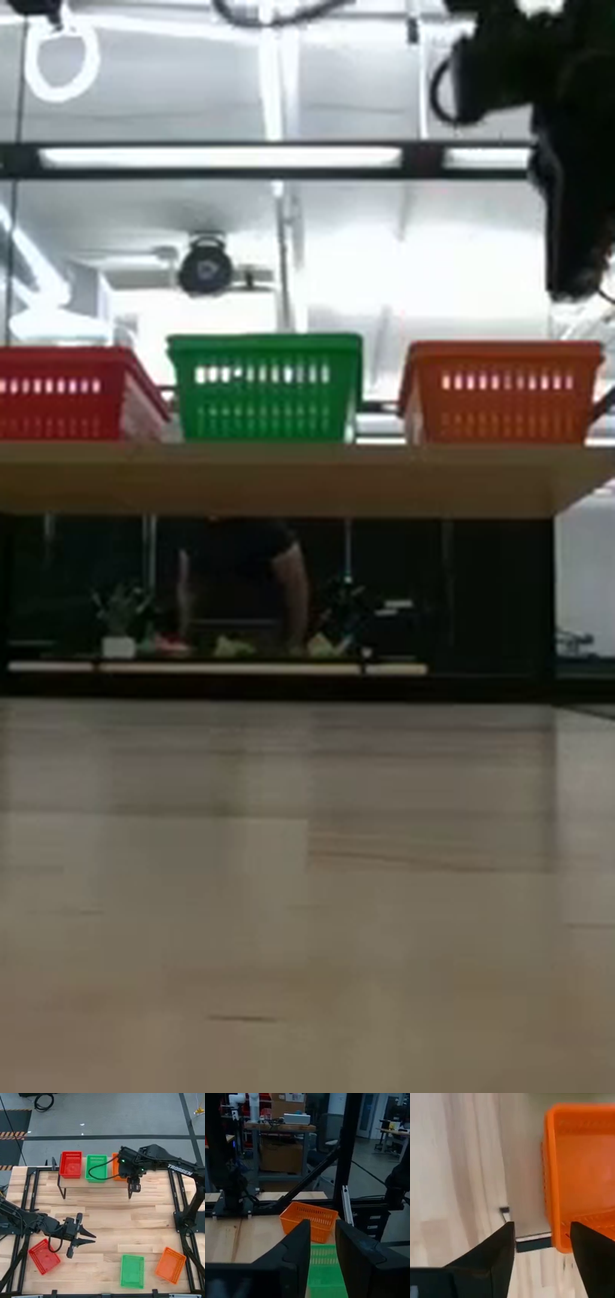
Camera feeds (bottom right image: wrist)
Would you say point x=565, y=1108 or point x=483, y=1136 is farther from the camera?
Point x=483, y=1136
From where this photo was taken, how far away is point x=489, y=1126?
33.0 centimetres
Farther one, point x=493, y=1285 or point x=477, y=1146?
Point x=477, y=1146
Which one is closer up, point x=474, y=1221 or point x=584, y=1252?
Point x=584, y=1252
